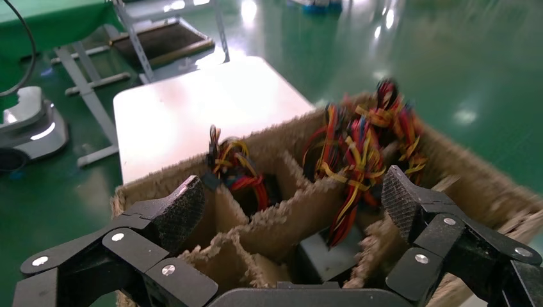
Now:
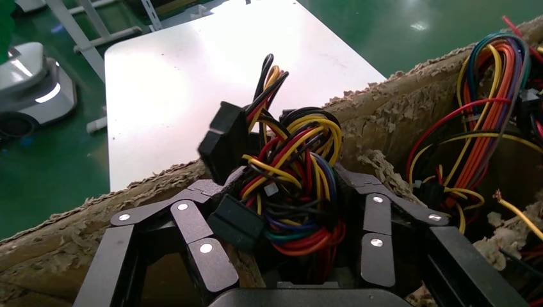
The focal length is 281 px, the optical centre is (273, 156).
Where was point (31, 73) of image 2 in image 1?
[29, 114]
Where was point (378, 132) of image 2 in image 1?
[287, 144]
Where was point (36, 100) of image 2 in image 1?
[31, 138]
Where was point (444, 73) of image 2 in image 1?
[316, 118]
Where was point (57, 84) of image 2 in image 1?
[53, 123]
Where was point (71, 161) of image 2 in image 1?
[60, 193]
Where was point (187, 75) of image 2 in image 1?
[180, 116]
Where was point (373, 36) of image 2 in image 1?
[333, 85]
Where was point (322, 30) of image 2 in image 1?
[282, 84]
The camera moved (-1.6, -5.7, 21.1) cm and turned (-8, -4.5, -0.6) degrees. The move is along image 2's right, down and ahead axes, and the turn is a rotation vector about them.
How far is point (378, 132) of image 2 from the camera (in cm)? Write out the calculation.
In image 1: (287, 144)
Lens distortion: small
Without the rotation = (287, 144) rotated by (8, 4.5, 0.6) degrees = (310, 104)
Shift in x = 310 - 378 = -68 px
Pixels from centre = 310 - 273 = 37 px
Depth = (focal length · move right - pixels from centre · move ahead) / shift = (281 · (-1.6) - 37 · 21.1) / (-68) = (-449.6 - 780.7) / (-68) = -1230.3 / (-68) = 18.1 cm
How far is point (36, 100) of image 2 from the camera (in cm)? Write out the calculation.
In image 1: (31, 138)
Lens distortion: small
Without the rotation = (31, 138) rotated by (8, 4.5, 0.6) degrees = (63, 98)
Shift in x = 63 - 36 = 27 px
Pixels from centre = 63 - 273 = -210 px
Depth = (focal length · move right - pixels from centre · move ahead) / shift = (281 · (-1.6) - (-210) · 21.1) / 27 = (-449.6 - (-4431)) / 27 = 3981.4 / 27 = 147.5 cm
